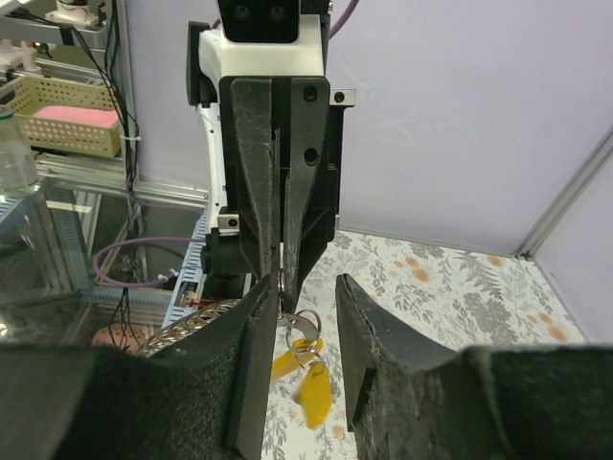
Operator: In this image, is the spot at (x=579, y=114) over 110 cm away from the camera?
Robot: No
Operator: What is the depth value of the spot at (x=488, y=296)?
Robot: Approx. 81.9 cm
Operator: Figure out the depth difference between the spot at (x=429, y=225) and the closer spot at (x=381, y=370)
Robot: Approx. 90.5 cm
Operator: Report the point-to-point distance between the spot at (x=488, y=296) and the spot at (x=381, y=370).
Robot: Approx. 85.7 cm
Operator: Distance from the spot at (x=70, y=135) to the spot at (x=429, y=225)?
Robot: Approx. 89.1 cm
